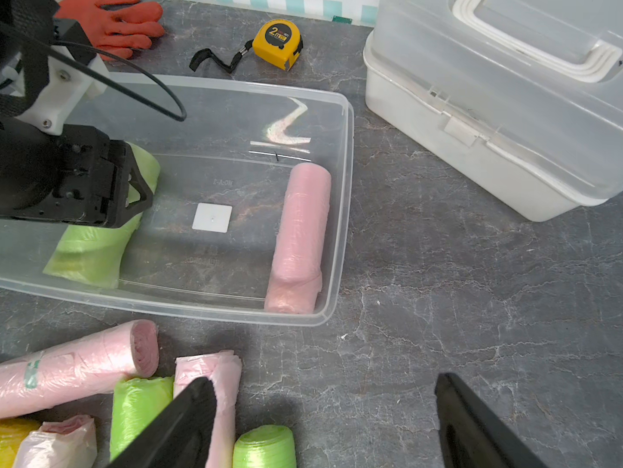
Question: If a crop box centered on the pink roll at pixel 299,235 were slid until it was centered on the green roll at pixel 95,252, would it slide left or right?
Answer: left

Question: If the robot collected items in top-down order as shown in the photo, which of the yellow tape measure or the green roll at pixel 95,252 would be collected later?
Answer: the green roll

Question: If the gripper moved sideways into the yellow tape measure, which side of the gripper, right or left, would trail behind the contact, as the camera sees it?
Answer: right

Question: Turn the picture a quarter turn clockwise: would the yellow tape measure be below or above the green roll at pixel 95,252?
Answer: below

